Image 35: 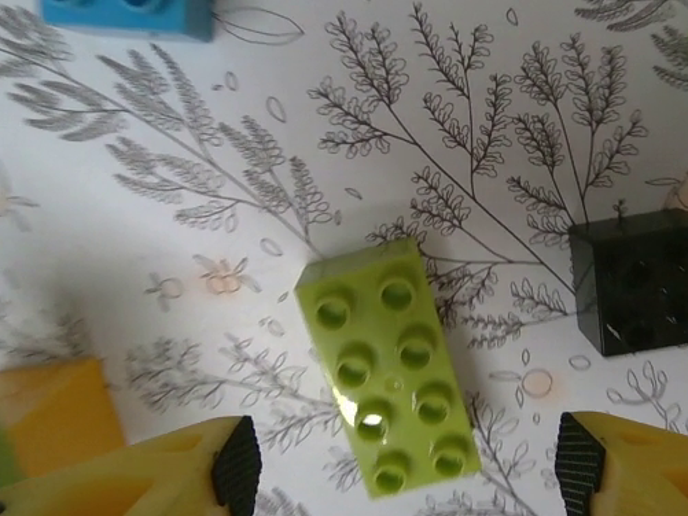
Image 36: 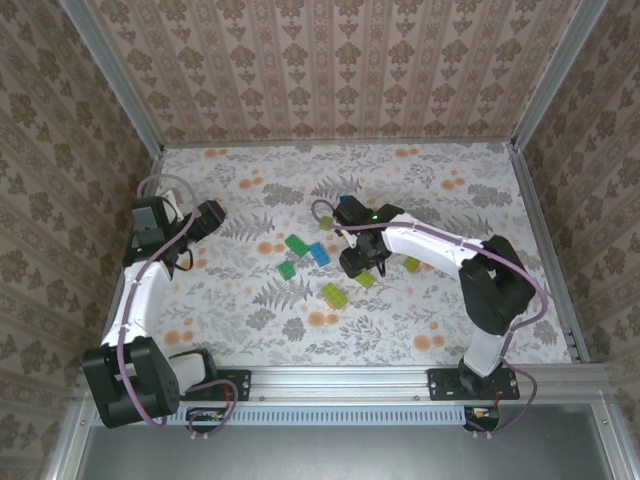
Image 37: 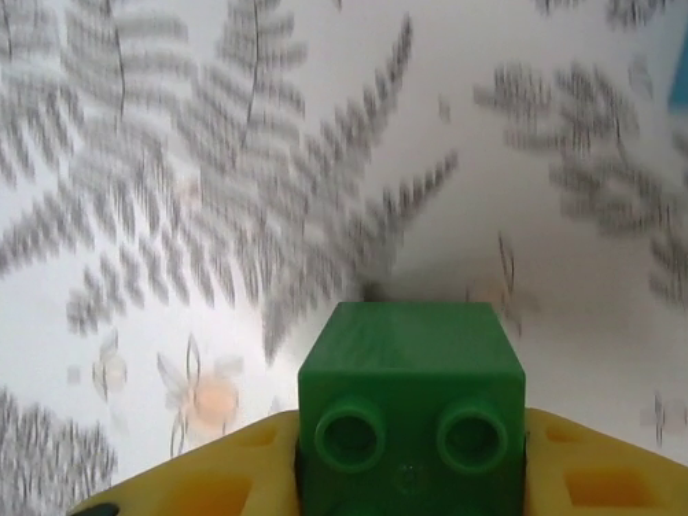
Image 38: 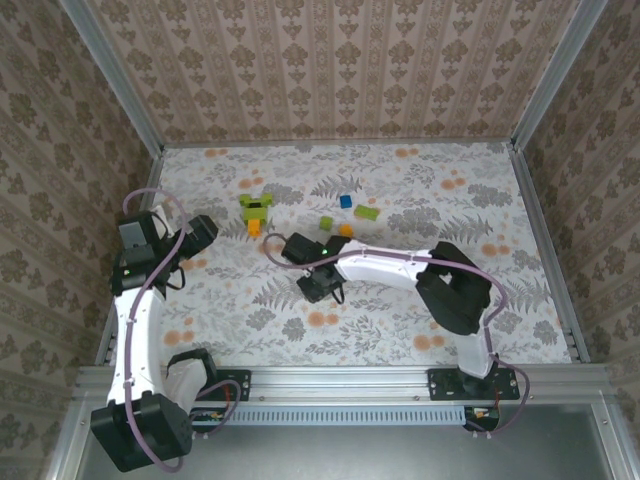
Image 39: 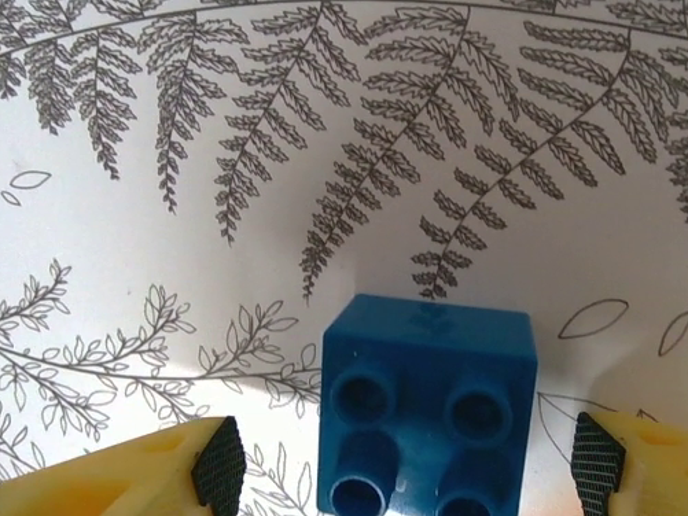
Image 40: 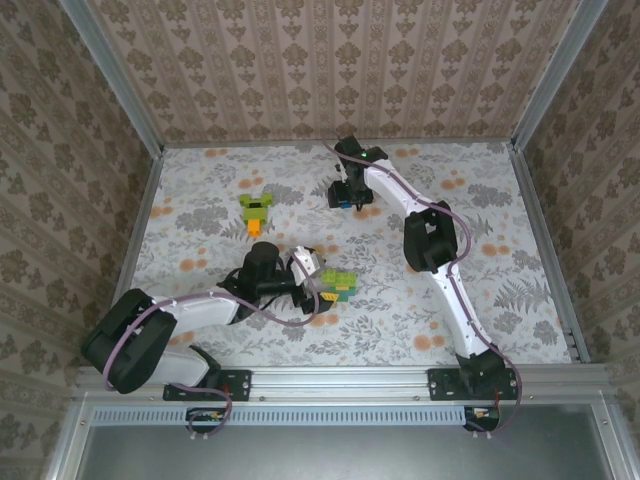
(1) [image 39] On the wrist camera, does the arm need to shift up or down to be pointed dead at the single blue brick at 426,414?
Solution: up
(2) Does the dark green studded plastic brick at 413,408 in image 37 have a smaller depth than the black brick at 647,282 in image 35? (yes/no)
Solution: yes
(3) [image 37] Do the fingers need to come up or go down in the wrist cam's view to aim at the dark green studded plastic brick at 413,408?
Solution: up
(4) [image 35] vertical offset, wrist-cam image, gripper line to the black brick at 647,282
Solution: 0.6 cm up
